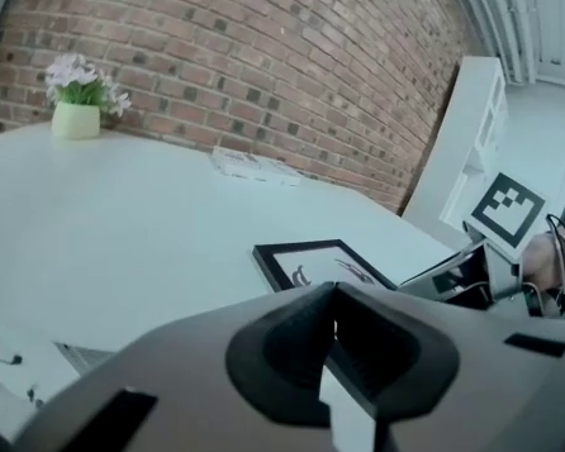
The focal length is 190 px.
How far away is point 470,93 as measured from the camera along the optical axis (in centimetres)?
61.4

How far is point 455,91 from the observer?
2.296 ft

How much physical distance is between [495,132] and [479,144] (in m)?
0.51

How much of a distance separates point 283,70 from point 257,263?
64.1cm

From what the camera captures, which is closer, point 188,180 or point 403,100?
point 188,180

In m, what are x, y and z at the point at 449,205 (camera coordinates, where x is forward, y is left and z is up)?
(0.872, -0.991, 0.083)

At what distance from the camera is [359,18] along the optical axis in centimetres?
44.5

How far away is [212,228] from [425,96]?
1278mm

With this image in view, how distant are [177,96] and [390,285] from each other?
70.7cm

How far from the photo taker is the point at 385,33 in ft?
1.63

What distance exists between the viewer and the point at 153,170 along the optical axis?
0.35 metres

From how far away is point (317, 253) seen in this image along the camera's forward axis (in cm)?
25.7

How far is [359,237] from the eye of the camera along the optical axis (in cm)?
37.7

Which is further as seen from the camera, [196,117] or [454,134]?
[454,134]

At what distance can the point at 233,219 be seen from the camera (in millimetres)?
298

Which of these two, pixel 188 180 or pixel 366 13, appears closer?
pixel 188 180

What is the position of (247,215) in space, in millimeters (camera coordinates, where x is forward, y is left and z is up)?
(321, 57, 16)
